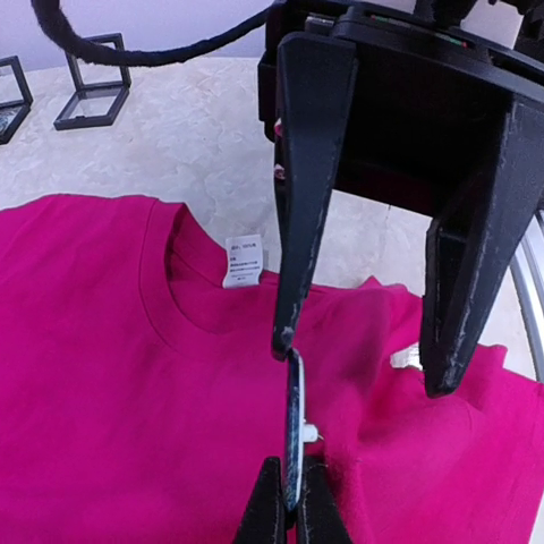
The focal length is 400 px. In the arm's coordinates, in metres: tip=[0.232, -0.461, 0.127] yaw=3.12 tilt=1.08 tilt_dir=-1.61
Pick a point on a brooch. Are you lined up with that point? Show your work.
Brooch: at (296, 414)
Going straight down, the gripper lands at: (281, 498)
Offset right in the picture: about 0.002 m
Offset up in the picture: about 0.012 m
Picture right, in the arm's axes = (cos(yaw), sin(yaw)) = (cos(3.12), sin(3.12)) = (-1.000, 0.022)
Picture up, in the arm's axes = (-sin(yaw), cos(yaw)) = (-0.022, -1.000)
Move = offset right * picture right + offset up * picture up = 0.002 * (-1.000, 0.022) + 0.012 * (-0.022, -1.000) = (-0.002, -0.012) m
Target = tip + move = (0.232, -0.461) + (-0.002, -0.012) = (0.230, -0.473) m
Length of the move = sqrt((-0.002)^2 + (-0.012)^2) = 0.012 m
Lined up (within 0.02 m)? 0.012 < 0.02, so yes
